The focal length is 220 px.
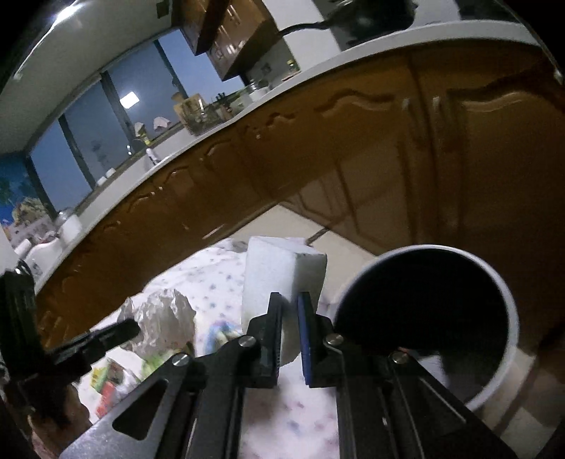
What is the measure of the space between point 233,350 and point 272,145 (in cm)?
116.3

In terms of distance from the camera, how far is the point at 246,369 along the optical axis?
6.6 centimetres

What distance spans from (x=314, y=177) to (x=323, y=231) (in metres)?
0.380

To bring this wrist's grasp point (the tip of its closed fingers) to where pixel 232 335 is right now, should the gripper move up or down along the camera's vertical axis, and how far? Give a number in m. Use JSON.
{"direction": "down", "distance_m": 0.070}

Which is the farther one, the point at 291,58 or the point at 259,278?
the point at 291,58

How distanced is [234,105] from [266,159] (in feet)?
2.569

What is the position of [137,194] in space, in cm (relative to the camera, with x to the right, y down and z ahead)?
(-106.6, -34.7, 125.7)

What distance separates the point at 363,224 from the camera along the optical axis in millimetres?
826

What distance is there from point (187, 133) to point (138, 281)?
1.356m

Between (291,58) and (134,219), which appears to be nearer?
(291,58)

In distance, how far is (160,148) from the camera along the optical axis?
1.595m

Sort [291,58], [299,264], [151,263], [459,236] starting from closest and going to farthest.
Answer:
1. [299,264]
2. [459,236]
3. [291,58]
4. [151,263]

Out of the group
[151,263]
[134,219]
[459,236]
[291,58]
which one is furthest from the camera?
[151,263]

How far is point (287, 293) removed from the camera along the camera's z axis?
123 millimetres

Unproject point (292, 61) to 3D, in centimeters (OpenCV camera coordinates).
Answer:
(3.3, -124.4, 111.0)

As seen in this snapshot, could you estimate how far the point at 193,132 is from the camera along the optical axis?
1.600m

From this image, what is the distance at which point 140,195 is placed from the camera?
4.169ft

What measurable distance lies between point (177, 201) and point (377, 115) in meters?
1.409

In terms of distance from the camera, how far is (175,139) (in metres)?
1.623

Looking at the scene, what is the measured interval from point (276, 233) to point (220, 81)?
1.685 m

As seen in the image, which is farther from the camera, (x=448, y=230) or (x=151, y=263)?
(x=151, y=263)

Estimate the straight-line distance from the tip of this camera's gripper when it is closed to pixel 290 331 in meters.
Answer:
0.020

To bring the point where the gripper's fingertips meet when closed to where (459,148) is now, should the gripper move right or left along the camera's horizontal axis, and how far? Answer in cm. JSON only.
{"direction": "right", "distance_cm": 34.0}

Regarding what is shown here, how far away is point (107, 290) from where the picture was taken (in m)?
1.329

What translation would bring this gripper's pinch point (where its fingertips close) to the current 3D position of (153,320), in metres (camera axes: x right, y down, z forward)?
(-0.114, 0.029, 0.020)

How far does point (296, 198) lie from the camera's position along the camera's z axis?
51.58 inches

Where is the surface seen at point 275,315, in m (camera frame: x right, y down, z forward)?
(-0.005, 0.035, 0.100)
